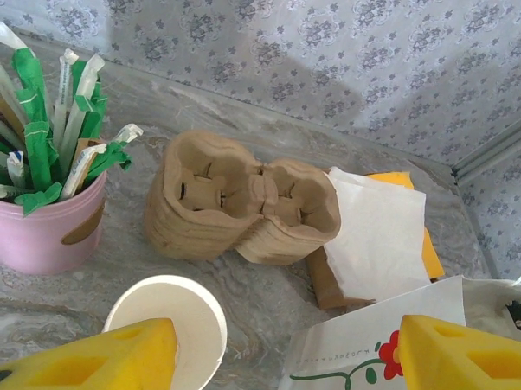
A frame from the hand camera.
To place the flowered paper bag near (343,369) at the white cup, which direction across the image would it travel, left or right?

left

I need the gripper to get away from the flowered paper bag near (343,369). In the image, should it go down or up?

up

